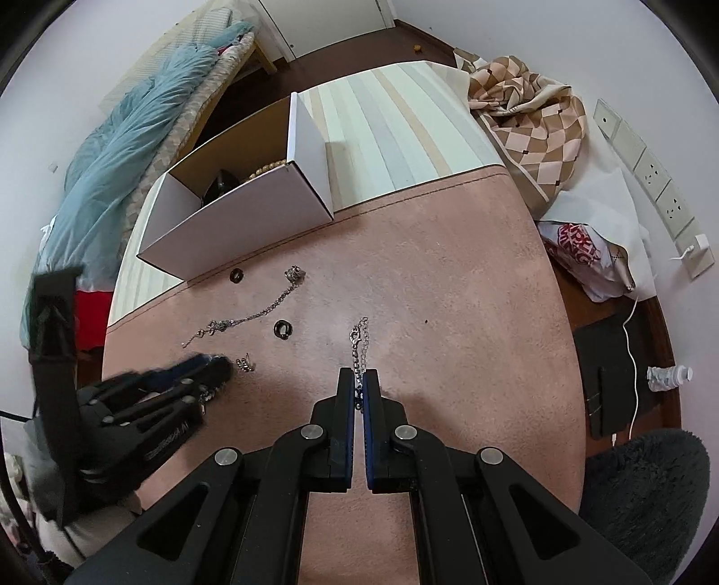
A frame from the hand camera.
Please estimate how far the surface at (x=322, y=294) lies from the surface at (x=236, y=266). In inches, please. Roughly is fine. Measured point to point, the surface at (x=322, y=294) and the surface at (x=236, y=266) are 4 inches apart.
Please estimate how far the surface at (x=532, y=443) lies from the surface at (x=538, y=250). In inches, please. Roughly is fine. Measured point to point, the surface at (x=532, y=443) and the surface at (x=538, y=250) are 5 inches apart.
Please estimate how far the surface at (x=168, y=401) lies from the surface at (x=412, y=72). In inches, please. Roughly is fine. Measured point to point, the surface at (x=168, y=401) and the surface at (x=412, y=72) are 17 inches apart.
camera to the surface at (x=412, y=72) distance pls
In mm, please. The surface at (x=412, y=72) is at a depth of 267 millimeters.
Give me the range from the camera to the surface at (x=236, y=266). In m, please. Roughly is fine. The range from the camera to the surface at (x=236, y=266) is 0.24 meters.
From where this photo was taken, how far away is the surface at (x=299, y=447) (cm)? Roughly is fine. Relative to the camera, the surface at (x=299, y=447) sits at a depth of 7 centimeters.
